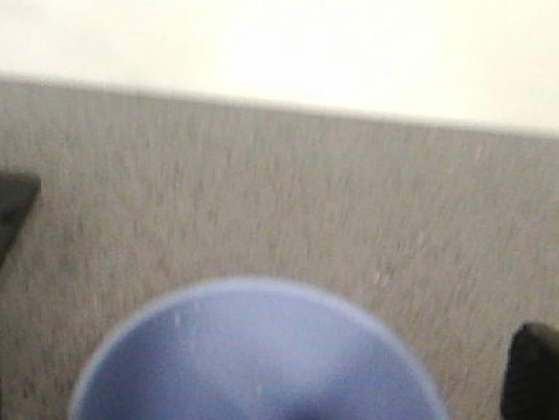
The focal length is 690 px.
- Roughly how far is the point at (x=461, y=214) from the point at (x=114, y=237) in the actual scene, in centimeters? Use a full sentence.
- The distance of the point at (x=461, y=214) from the point at (x=114, y=237) is about 19.3 centimeters.
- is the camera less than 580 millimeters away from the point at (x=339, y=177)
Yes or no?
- Yes
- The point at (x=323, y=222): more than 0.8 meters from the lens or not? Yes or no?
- No
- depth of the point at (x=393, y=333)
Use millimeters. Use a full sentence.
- The point at (x=393, y=333) has a depth from the camera of 324 millimeters.
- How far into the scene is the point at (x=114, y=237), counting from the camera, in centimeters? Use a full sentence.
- The distance from the camera to the point at (x=114, y=237) is 35.4 centimeters.
